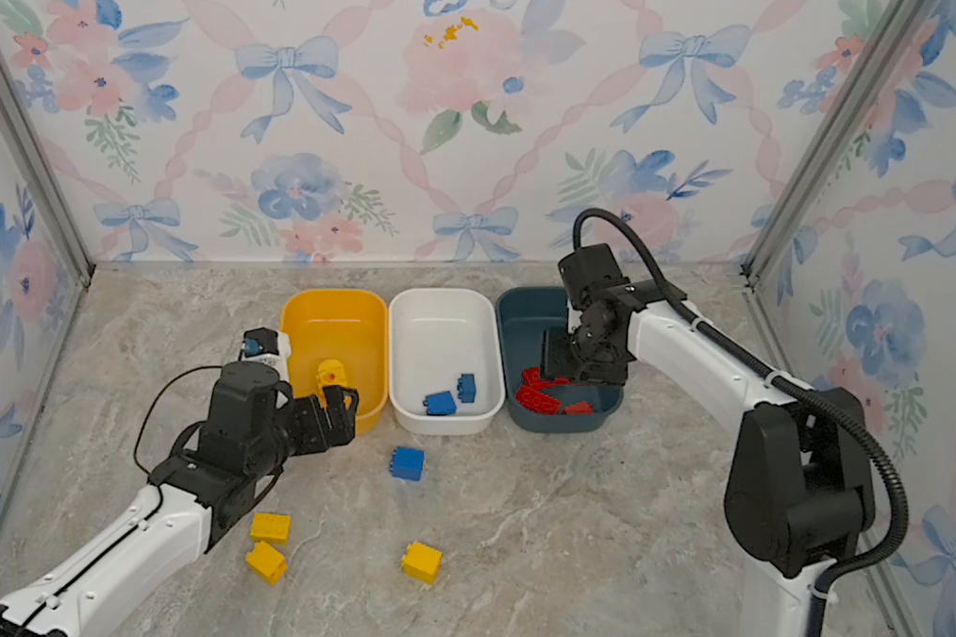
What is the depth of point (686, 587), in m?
0.885
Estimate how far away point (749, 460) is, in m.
0.553
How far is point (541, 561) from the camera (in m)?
0.904
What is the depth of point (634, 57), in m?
0.979
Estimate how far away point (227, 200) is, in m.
1.164
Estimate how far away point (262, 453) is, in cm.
70.2
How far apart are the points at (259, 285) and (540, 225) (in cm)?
49.1
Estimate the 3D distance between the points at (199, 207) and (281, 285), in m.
0.187
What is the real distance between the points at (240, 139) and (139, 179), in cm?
18.9
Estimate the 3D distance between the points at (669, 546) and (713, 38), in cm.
68.2
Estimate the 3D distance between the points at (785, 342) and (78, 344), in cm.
116.7
